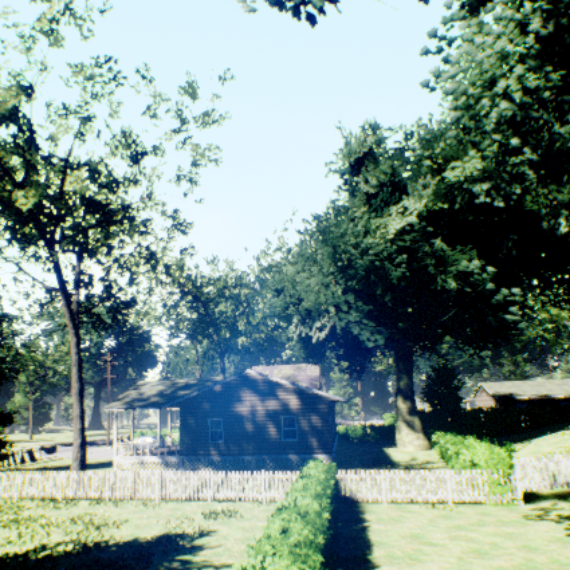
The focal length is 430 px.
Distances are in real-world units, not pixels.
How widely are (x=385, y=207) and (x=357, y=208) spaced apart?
226cm

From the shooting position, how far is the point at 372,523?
47.0ft

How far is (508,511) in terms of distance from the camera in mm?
15813

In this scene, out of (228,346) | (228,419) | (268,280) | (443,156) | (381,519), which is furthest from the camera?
(228,346)

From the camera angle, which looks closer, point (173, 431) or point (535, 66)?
point (535, 66)

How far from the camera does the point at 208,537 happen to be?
506 inches

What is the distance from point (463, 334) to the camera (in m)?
29.1

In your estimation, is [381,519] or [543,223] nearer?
[381,519]

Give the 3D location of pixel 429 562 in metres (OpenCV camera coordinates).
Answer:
(3.70, 7.20, 10.65)

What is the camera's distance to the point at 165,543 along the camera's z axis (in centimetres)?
1218

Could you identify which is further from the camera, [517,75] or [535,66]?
[517,75]

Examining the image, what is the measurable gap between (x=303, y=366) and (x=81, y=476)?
5414 cm

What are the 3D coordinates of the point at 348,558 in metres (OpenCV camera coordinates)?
(1.68, 7.41, 10.93)

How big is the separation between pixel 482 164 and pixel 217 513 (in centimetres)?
2413

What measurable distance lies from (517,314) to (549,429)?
52.6ft

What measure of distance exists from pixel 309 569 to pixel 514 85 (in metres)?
13.1

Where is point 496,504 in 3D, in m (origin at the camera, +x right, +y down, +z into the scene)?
(8.29, 8.80, 16.87)

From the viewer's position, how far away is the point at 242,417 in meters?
27.8

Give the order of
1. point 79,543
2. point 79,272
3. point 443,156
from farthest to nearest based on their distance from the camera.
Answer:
1. point 443,156
2. point 79,272
3. point 79,543

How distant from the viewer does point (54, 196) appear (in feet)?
69.6

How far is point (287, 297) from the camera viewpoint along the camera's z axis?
3531 cm

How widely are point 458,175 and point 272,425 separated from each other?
1899cm

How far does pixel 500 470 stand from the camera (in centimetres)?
1693
